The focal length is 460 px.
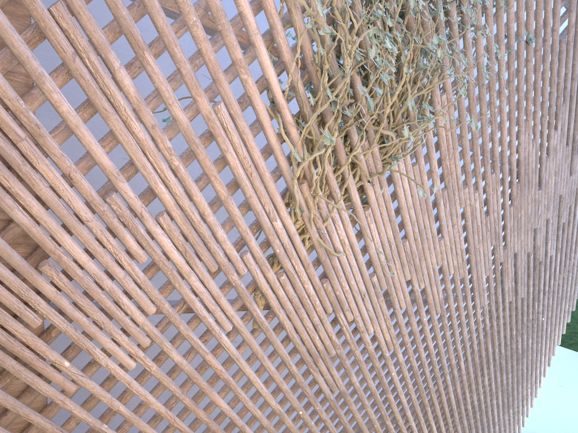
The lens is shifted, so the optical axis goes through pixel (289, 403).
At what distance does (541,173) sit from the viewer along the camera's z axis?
2.74 meters

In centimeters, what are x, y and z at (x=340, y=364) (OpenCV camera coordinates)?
(25, -19, 223)

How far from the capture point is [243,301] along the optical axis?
1.60 m

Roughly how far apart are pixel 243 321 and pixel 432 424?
188cm

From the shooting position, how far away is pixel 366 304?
6.78 feet

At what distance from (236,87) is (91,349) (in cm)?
218

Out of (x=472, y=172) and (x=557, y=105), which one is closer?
(x=472, y=172)

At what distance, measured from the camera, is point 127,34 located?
1.04m

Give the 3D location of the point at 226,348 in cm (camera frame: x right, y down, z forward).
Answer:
(-22, -19, 162)

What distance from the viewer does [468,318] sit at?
2.87 m

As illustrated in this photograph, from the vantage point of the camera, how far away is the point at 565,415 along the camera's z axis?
6484 mm

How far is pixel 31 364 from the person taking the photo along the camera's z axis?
1189mm

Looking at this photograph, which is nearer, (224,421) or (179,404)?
(179,404)

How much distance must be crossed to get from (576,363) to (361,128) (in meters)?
9.77

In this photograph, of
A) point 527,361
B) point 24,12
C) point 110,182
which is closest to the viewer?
point 24,12

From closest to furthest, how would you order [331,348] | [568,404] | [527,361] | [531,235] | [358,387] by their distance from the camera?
[331,348]
[358,387]
[531,235]
[527,361]
[568,404]

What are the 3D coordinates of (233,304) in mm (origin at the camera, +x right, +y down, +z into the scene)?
(-196, -347, 1636)

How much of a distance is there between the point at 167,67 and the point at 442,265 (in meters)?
1.76

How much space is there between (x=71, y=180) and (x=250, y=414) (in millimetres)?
2807

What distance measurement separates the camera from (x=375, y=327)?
2192 millimetres

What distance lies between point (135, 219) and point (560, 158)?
2.77m

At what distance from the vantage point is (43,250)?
115 centimetres

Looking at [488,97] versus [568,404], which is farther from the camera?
[568,404]
